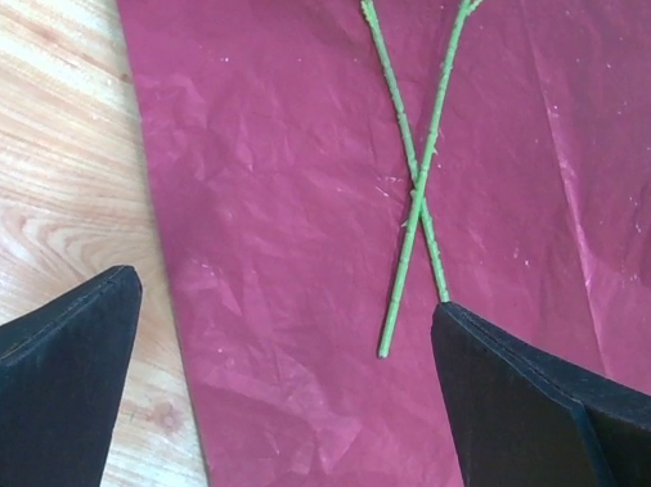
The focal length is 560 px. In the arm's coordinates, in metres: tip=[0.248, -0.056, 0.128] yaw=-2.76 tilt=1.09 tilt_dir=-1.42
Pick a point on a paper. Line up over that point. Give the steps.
Paper: pixel (622, 190)
Where the gripper would land: (179, 319)
Offset right in the image: about 0.304 m
Offset up in the image: about 0.097 m
Image right, in the arm's axes = (cos(yaw), sin(yaw)) = (cos(-2.76), sin(-2.76)) = (-0.928, -0.372)
Image up, in the arm's axes = (-sin(yaw), cos(yaw)) = (0.372, -0.928)
Move = offset right * image right + offset up * image up = 0.304 * (-0.928, -0.372) + 0.097 * (0.372, -0.928) = (-0.246, -0.203) m
Goal = tip + move = (0.248, -0.056) + (-0.246, -0.203) = (0.002, -0.259) m
Length of the move = sqrt((-0.246)^2 + (-0.203)^2) = 0.319 m
Lined up before moving (within 0.02 m)? 0.319 >= 0.02, so no
